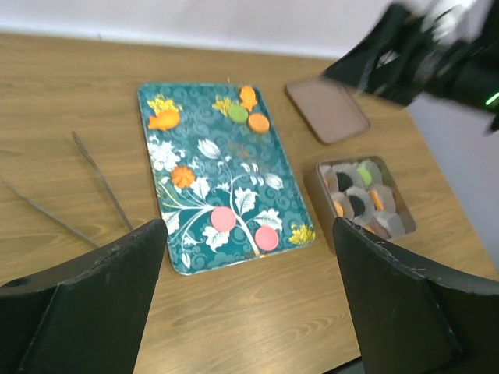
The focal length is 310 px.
Suppose the robot's fingers can barely span the pink cookie located at <266, 235>. Would they span the teal flowered tray located at <232, 208>?
A: yes
B: no
Answer: B
Which is nearer to bumping into the top border of the picture: the orange cookie located at <259, 124> or the pink cookie located at <266, 235>?
A: the orange cookie
B: the pink cookie
Answer: A
